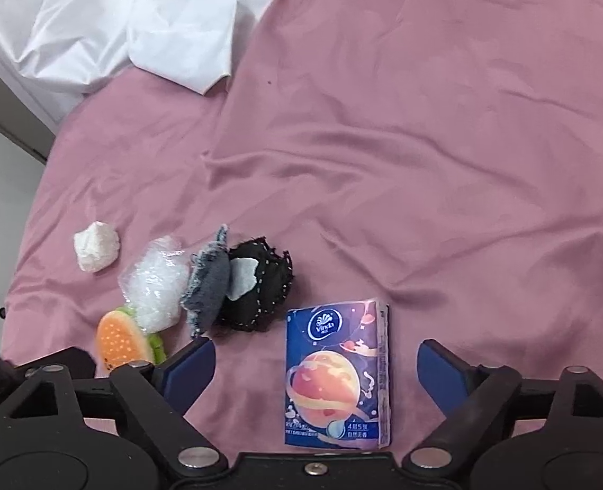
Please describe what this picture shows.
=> A two-jawed gripper is positioned around a small printed packet on a wrinkled cloth, with several small soft-looking items lying to the left.
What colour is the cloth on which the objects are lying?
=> The cloth is a dusty pink.
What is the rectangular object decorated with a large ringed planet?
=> It is a packet of Vinda tissues.
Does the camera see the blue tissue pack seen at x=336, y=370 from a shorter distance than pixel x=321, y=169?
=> Yes
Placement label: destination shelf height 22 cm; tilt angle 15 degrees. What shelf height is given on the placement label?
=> 22 cm
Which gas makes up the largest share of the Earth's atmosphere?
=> Nitrogen makes up the largest share of the Earth's atmosphere.
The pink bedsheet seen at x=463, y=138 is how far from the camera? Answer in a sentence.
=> Relative to the camera, the pink bedsheet seen at x=463, y=138 sits at a depth of 0.218 m.
